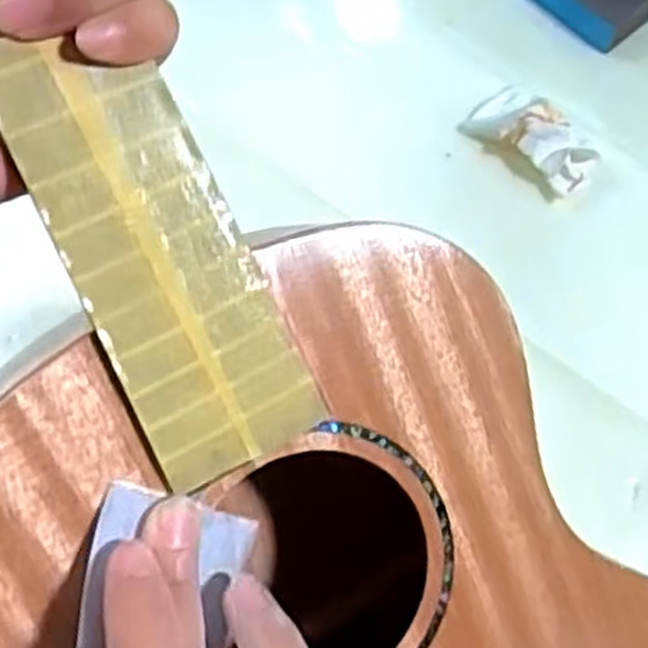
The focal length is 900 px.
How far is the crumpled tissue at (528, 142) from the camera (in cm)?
50.1
